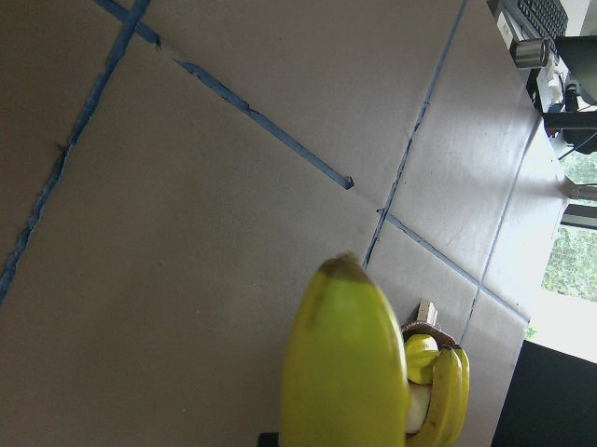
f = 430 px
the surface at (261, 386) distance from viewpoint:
49.5cm
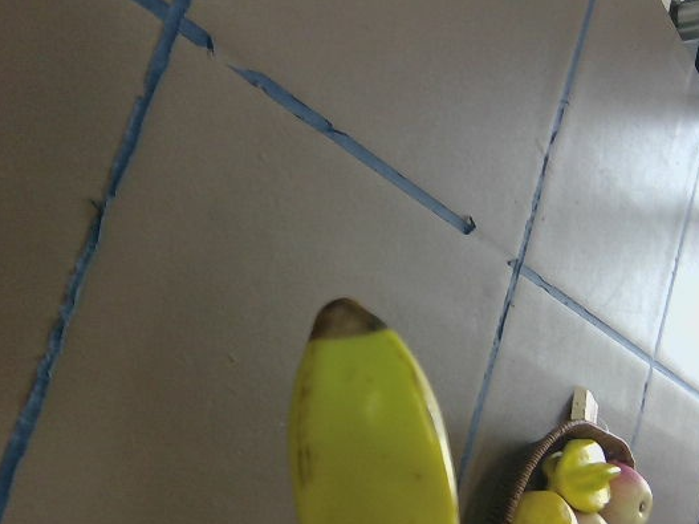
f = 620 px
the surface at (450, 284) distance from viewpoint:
53.3cm
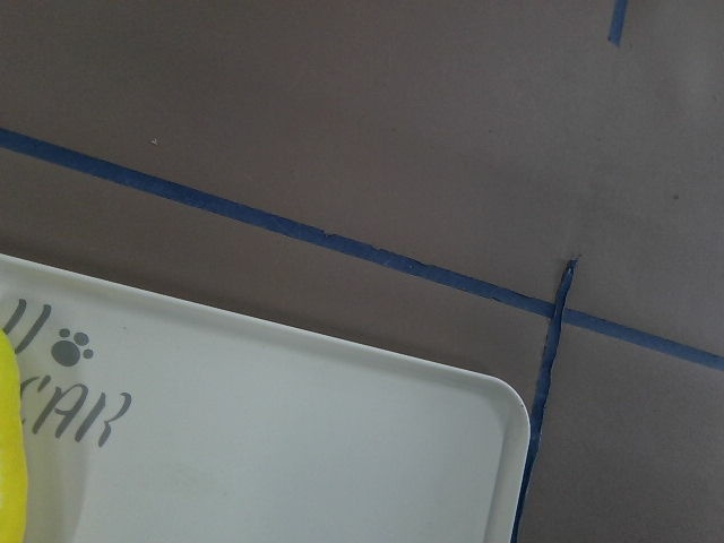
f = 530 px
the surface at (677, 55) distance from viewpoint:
40.2cm
